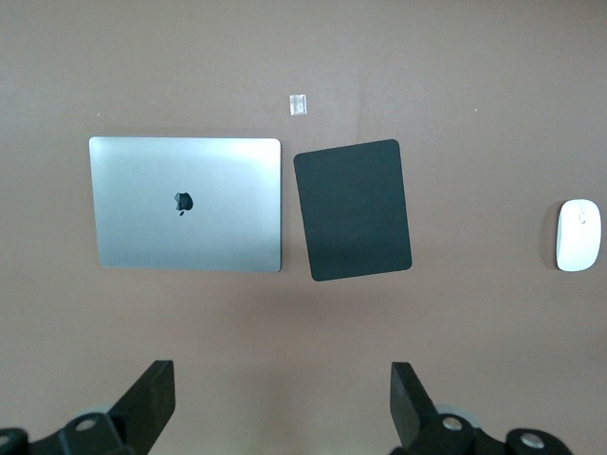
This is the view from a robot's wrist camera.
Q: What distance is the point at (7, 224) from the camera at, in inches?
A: 24.1 inches
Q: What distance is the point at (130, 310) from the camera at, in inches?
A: 24.8 inches
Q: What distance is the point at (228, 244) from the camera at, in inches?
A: 23.1 inches
